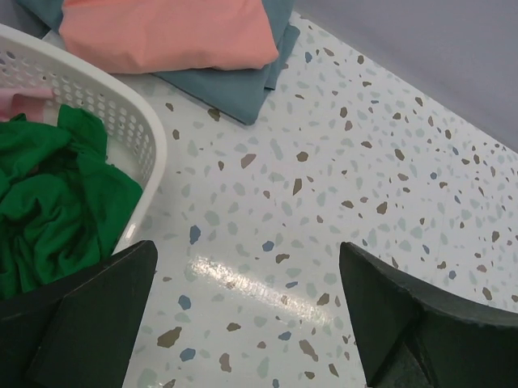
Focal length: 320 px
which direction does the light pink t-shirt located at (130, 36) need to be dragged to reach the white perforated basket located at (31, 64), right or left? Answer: Left.
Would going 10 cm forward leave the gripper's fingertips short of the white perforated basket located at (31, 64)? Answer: Yep.
